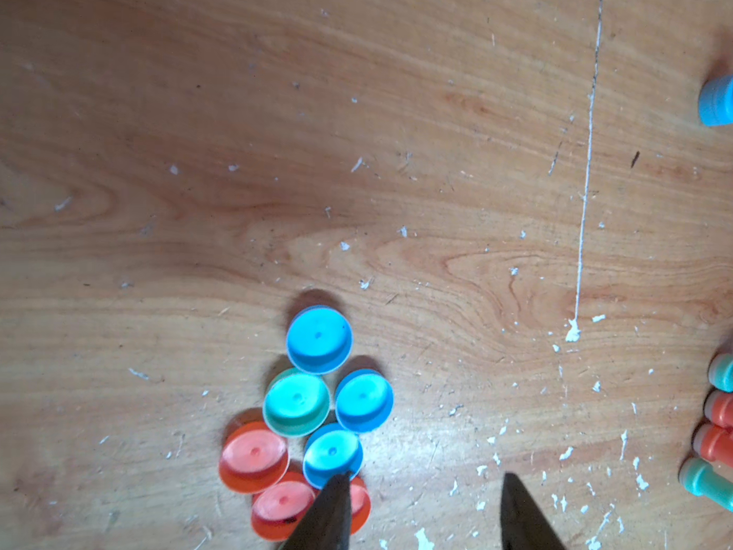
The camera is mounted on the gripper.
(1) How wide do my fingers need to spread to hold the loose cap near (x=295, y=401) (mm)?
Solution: 27mm
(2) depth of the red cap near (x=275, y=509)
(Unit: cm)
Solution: 15.7cm
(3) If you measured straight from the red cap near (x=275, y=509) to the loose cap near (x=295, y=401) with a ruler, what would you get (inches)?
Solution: 1.9in
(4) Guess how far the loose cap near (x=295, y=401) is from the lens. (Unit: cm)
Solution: 15.2cm
